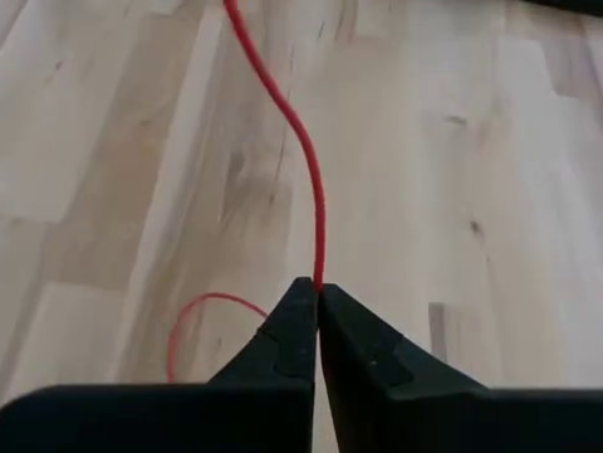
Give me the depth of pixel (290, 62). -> 32.0 cm.
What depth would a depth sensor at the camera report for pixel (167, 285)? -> 22.6 cm.
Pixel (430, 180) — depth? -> 29.4 cm.
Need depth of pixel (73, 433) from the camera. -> 3.4 cm.
